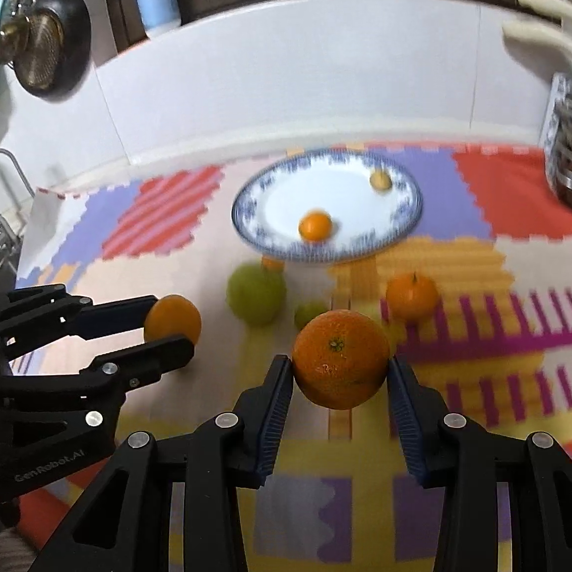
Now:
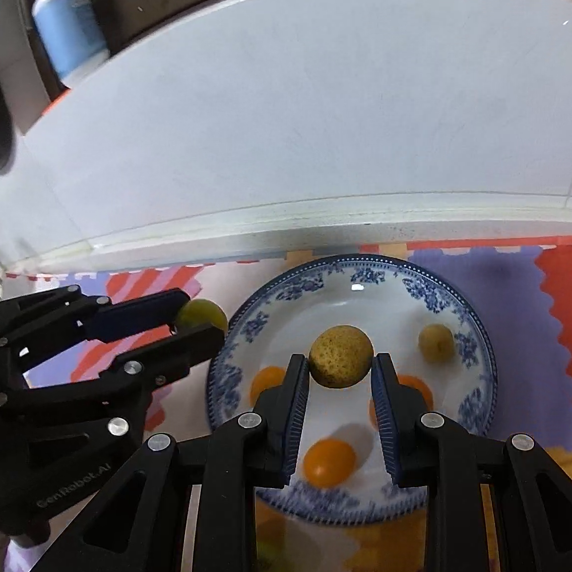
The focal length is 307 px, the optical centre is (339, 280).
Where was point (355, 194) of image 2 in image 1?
[332, 114]
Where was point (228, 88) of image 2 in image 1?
[265, 48]
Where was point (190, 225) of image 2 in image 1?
[220, 137]
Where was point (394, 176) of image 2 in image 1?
[355, 102]
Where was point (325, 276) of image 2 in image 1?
[311, 160]
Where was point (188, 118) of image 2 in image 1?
[237, 63]
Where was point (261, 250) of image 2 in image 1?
[270, 149]
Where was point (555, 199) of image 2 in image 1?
[462, 119]
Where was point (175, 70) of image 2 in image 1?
[235, 34]
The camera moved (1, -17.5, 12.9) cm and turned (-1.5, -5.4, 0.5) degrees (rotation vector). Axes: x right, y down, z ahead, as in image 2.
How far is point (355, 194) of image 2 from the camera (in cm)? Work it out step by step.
In image 1: (332, 114)
Lens distortion: too large to triangulate
Estimated depth: about 26.0 cm
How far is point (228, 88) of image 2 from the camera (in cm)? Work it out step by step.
In image 1: (265, 48)
Lens distortion: too large to triangulate
Estimated depth: about 18.4 cm
